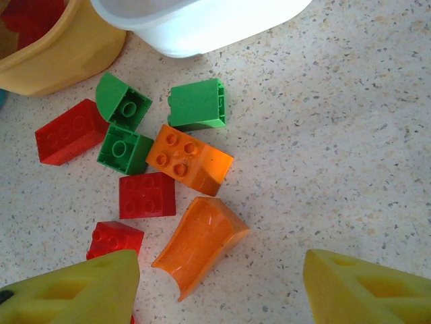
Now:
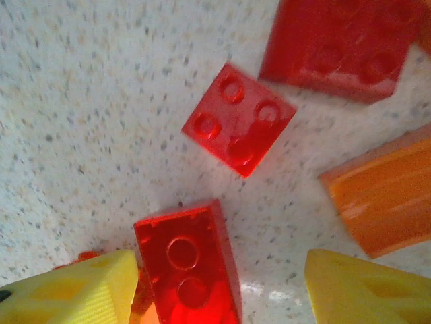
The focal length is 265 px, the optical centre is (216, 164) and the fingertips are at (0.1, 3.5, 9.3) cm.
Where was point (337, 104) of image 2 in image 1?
[161, 220]
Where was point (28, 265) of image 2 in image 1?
out of view
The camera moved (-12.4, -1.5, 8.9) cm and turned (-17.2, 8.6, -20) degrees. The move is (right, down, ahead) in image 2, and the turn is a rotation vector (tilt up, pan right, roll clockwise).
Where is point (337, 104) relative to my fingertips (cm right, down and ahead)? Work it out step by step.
Same point in image 1: (161, 220)
Lens distortion: small
With the camera's turn undone = (161, 220) rotated by (17.2, -8.6, 20) degrees = (116, 112)
Disparity in x = 116 − 337 = -221 px
Pixels from centre = 116 − 216 = -100 px
Depth = (focal length × move right − pixels from centre × move ahead) ÷ disparity = (265 × (-12.4) − (-100) × 8.9) ÷ (-221) = (-3286 − (-890)) ÷ (-221) = -2396 ÷ (-221) = 10.8 cm
Right of the camera = (x − centre x) × depth ÷ focal length = (337 − 216) × 10.8 ÷ 265 = 4.9 cm
Down from the camera = (y − centre y) × depth ÷ focal length = (104 − 164) × 10.8 ÷ 265 = -2.4 cm
From the fingertips = (right, down, depth) − fingertips = (4.9, -2.4, 10.8) − (0.1, 3.5, 9.3) = (4.8, -5.9, 1.5) cm
Would closing now pinch that exact spot? no
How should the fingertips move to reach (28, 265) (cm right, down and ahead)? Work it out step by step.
Same point in image 1: out of view, so can't triangulate
Depth ≈ 14.0 cm
Right of the camera ≈ -10.1 cm
Down from the camera ≈ 5.4 cm
From the fingertips = (right, down, depth) − fingertips = (-10.1, 5.4, 14.0) − (0.1, 3.5, 9.3) = (-10.2, 1.9, 4.7) cm
Would closing now pinch that exact spot? no
